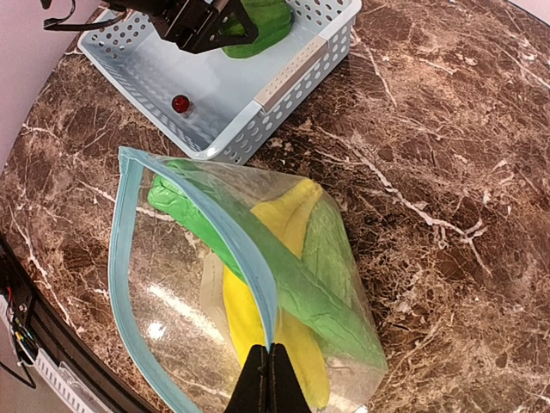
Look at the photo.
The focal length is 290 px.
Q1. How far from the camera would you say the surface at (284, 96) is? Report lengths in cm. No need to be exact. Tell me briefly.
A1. From the lens, the surface at (284, 96) is about 24 cm away.

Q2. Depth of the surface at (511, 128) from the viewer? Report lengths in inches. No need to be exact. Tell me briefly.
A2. The distance from the camera to the surface at (511, 128) is 9 in.

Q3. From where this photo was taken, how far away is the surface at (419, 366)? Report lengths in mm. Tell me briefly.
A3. From the lens, the surface at (419, 366) is about 225 mm away.

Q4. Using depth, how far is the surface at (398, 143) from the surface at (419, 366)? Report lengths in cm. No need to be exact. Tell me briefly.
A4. Straight-line distance, the surface at (398, 143) to the surface at (419, 366): 22 cm.

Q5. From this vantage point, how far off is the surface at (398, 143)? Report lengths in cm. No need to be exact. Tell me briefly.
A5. In this image, the depth of the surface at (398, 143) is roughly 27 cm.

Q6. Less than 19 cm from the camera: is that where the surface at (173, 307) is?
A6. No

